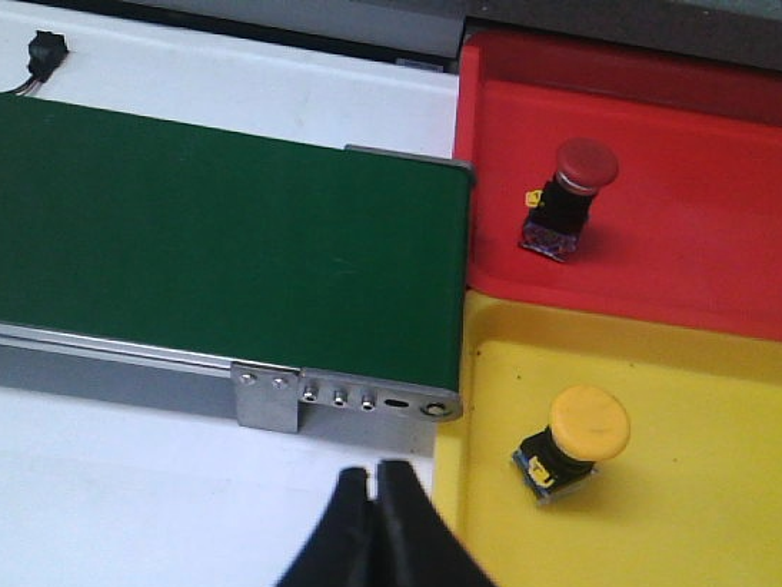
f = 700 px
### The bright yellow tray @ column 681, row 571 vs the yellow button @ column 589, row 423, closer to tool tip? Answer in a sentence.
Closer one's the yellow button.

### TCP to the red button @ column 589, row 163, side/vertical/depth components? Answer in a sentence.
I'd say 123 millimeters right, 15 millimeters up and 323 millimeters forward.

